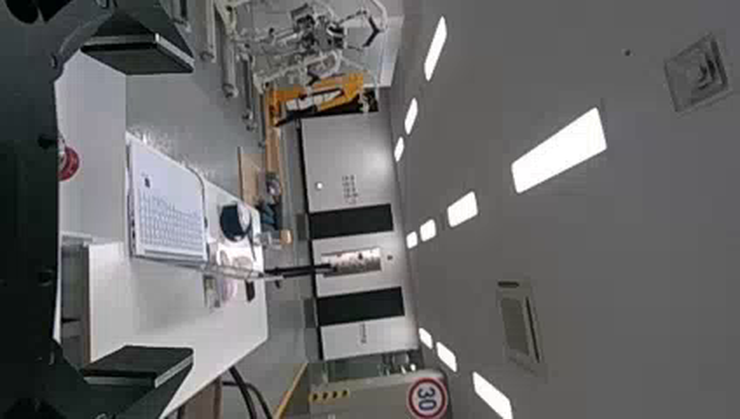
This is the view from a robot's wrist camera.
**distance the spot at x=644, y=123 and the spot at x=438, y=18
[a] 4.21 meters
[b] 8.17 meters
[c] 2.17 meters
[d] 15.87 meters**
[a] 4.21 meters

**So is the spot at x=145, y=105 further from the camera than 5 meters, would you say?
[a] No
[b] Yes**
[a] No

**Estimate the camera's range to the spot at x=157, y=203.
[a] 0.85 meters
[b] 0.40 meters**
[a] 0.85 meters

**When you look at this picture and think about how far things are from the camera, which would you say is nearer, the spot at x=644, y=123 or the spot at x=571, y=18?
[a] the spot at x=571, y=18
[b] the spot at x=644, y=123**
[b] the spot at x=644, y=123

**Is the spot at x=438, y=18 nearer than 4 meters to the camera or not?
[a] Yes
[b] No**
[b] No

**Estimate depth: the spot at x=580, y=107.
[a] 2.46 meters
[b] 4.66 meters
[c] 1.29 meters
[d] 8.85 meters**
[a] 2.46 meters

